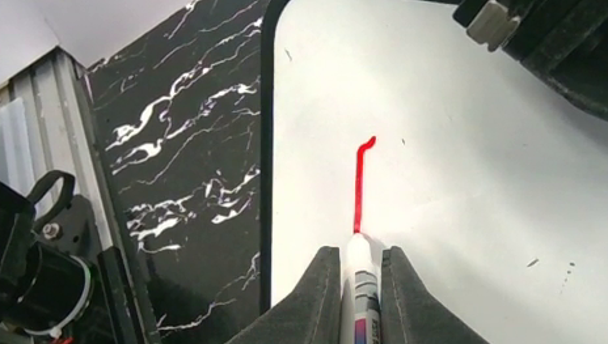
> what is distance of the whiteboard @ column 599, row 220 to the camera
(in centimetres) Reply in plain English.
It's about 14.1 centimeters away.
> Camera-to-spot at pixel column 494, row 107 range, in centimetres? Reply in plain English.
It's about 15.3 centimeters away.
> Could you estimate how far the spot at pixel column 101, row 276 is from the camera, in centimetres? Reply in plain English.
Estimated at 47.1 centimeters.
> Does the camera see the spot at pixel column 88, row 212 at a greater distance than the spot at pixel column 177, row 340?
yes
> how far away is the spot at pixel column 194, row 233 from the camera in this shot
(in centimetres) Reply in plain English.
46.1 centimeters or so.
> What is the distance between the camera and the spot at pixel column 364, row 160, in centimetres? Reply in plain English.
Roughly 18.5 centimeters.
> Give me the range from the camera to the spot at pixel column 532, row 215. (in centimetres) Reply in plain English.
I'd say 15.3 centimeters.
